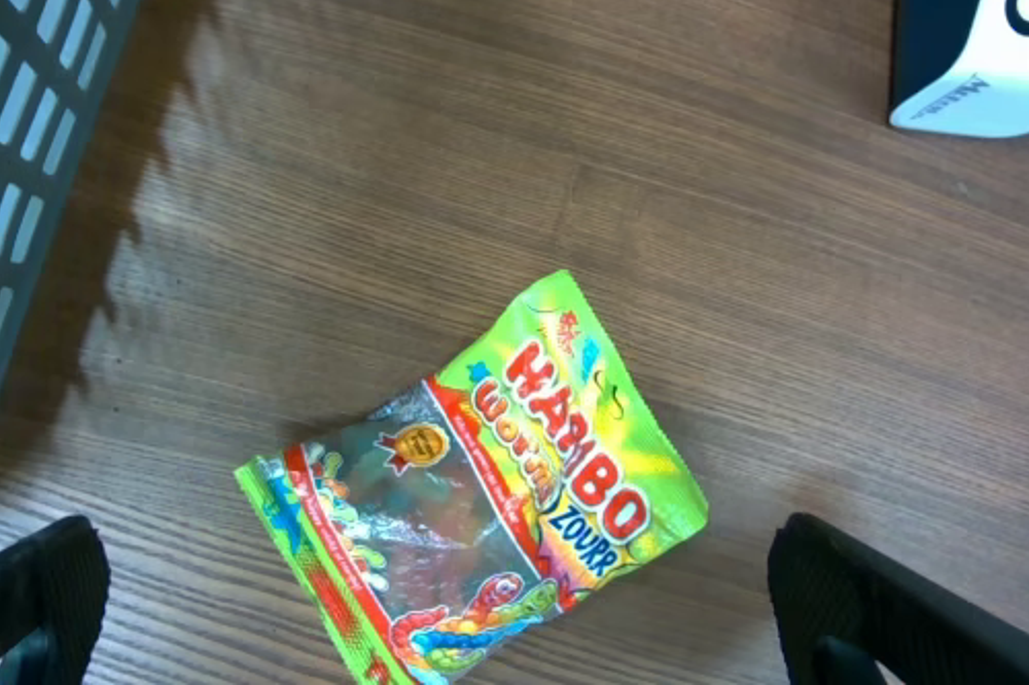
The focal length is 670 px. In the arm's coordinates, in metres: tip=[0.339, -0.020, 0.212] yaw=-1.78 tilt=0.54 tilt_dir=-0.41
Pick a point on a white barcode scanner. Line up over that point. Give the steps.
White barcode scanner: pixel (997, 25)
Where the gripper would land: (384, 426)
Error right in the picture: about 0.270 m
Error up in the picture: about 0.183 m
Picture right, in the arm's axes = (cos(yaw), sin(yaw)) = (cos(-1.78), sin(-1.78)) = (-0.208, -0.978)
Picture up, in the arm's axes = (-sin(yaw), cos(yaw)) = (0.978, -0.208)
Move = error right * picture right + error up * picture up = 0.270 * (-0.208, -0.978) + 0.183 * (0.978, -0.208) = (0.123, -0.302) m
New position = tip + move = (0.339, -0.020) + (0.123, -0.302) = (0.462, -0.322) m
Length of the move = sqrt(0.123^2 + (-0.302)^2) = 0.326 m
Lined up already (within 0.02 m)? 0.326 >= 0.02, so no
